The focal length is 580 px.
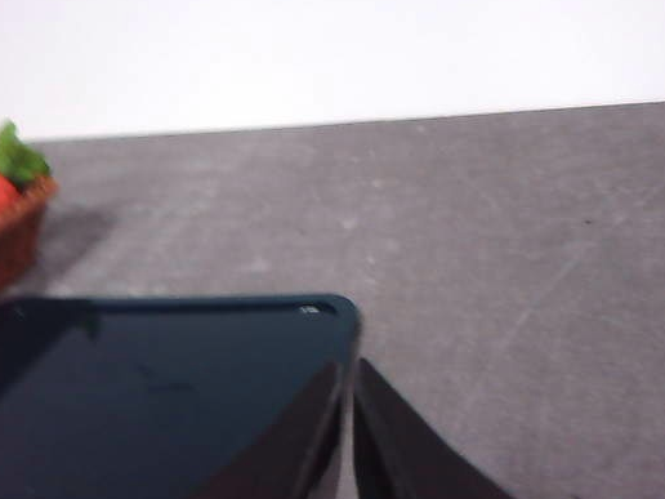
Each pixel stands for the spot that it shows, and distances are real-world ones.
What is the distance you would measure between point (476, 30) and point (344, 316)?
0.423 metres

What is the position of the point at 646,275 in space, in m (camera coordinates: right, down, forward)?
(0.201, 0.017, 0.371)

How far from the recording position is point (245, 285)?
0.419 meters

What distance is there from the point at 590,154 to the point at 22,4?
2.204 feet

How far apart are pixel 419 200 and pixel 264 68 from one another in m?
0.302

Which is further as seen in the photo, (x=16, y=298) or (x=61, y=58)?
(x=61, y=58)

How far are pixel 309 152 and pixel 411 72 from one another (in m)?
0.156

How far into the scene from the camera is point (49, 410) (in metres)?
0.327

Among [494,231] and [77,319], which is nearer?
[77,319]

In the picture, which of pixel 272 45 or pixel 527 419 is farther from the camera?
pixel 272 45

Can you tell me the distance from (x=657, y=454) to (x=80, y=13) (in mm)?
731

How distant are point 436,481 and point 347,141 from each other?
23.78 inches

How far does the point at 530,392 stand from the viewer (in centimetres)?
29.7

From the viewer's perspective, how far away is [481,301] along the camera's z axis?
369 millimetres

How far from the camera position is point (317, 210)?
1.683 feet

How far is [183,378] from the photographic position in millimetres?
335

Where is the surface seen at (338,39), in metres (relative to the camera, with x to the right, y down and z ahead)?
(0.007, -0.242, 0.664)

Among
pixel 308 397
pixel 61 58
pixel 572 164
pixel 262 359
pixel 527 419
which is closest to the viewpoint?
pixel 308 397

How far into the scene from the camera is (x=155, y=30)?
0.695m

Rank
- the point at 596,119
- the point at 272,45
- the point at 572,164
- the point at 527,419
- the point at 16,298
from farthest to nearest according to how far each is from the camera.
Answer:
1. the point at 272,45
2. the point at 596,119
3. the point at 572,164
4. the point at 16,298
5. the point at 527,419

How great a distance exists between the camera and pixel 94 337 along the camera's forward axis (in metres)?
0.384

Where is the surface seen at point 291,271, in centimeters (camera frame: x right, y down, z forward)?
(-3.0, 1.6, 42.7)

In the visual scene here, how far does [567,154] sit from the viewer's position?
55.4 centimetres
